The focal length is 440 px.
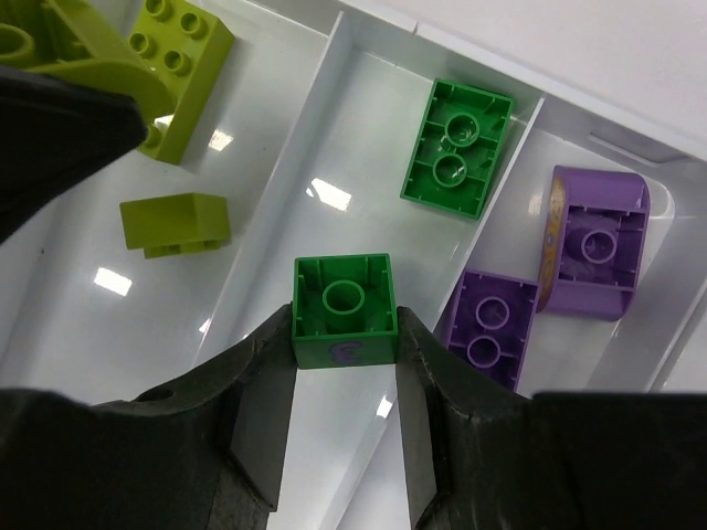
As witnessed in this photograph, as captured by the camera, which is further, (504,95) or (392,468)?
(392,468)

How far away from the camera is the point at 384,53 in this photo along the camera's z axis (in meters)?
0.181

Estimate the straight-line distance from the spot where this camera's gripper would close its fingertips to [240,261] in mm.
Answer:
57

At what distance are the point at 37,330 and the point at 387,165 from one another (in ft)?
0.621

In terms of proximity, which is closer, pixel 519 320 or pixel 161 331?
pixel 519 320

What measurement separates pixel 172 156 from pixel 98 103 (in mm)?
101

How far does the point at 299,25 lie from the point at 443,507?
0.630 feet

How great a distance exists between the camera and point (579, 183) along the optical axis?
6.61 inches

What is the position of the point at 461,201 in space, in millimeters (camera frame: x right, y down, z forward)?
(39, -24, 172)

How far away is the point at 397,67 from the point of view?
18.8 cm

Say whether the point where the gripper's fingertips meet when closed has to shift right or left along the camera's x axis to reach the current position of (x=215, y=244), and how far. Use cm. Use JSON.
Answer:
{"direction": "left", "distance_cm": 5.9}

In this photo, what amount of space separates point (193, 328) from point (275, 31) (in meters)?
0.141

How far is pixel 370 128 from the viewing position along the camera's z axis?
191mm

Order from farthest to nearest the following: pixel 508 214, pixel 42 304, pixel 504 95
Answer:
pixel 42 304, pixel 508 214, pixel 504 95

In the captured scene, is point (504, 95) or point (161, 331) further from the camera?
point (161, 331)

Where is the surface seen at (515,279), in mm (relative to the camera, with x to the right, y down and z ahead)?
(60, 7, 169)

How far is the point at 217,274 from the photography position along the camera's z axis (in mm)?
202

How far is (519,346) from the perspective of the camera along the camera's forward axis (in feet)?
0.567

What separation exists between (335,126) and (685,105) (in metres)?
0.151

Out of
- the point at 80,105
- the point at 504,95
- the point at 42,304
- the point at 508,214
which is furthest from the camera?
the point at 42,304

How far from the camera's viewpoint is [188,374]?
8.8 centimetres

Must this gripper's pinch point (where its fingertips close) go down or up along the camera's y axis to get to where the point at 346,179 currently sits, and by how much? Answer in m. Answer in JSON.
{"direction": "up", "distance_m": 0.056}

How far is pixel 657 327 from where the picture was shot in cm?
16.5

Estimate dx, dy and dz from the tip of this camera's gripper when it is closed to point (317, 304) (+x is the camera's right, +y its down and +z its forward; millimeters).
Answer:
(-10, -4, -1)

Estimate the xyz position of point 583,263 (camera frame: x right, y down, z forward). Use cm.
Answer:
(8.7, 0.0, 17.0)

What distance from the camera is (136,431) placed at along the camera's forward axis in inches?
1.78

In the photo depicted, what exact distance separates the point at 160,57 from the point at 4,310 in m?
0.141
